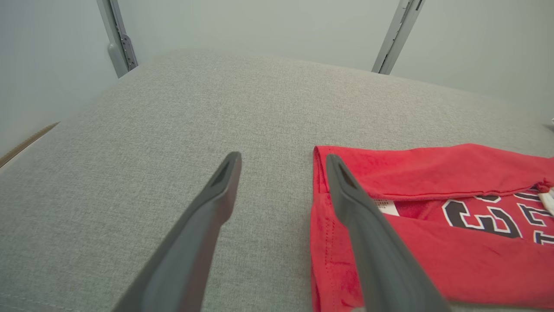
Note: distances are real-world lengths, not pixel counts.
Between pixel <124, 125> and pixel <235, 139>, the distance is 13.4cm.
Measured in 3D, the distance from pixel <80, 128> to pixel <234, 243> is 23.4cm.
Straight-line distance, pixel <172, 163> to pixel <174, 67>: 23.3cm.
